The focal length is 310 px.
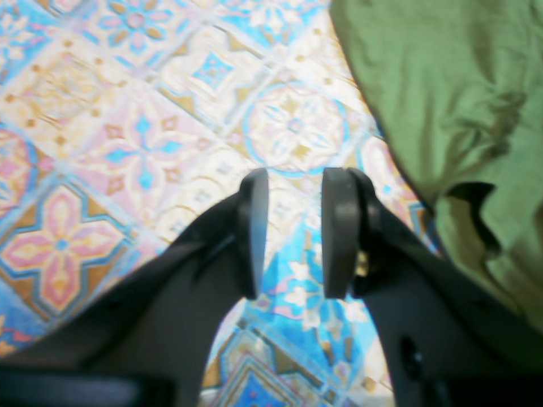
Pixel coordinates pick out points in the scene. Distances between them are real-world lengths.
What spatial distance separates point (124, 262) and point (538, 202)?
317 millimetres

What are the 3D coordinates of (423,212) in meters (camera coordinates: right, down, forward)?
(0.118, 0.007, 0.226)

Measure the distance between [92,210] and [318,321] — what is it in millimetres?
187

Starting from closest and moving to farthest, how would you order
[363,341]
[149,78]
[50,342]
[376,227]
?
[50,342]
[376,227]
[363,341]
[149,78]

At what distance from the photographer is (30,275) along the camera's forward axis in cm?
23.8

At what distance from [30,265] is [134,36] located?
20.4 cm

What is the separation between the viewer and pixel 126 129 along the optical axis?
262 millimetres

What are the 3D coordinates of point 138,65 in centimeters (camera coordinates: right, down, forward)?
(-11.2, -11.8, 27.7)

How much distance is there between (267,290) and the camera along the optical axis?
0.221 metres

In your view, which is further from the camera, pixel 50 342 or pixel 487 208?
pixel 487 208

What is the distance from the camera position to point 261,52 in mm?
273

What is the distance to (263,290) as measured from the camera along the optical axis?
222 millimetres

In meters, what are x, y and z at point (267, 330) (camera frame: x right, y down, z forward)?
(-0.002, 0.089, 0.214)

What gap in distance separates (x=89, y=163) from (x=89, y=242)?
0.063 m

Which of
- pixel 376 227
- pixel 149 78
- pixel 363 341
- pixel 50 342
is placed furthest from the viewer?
pixel 149 78

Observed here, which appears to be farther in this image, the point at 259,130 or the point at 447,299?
the point at 259,130

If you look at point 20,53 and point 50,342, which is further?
point 20,53

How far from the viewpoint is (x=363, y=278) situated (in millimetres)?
93

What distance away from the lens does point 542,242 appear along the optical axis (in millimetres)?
205

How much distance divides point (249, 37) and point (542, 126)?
0.266 m

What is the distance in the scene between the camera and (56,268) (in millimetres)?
237

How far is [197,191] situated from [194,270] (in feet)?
0.569

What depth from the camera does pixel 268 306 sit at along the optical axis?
0.717ft
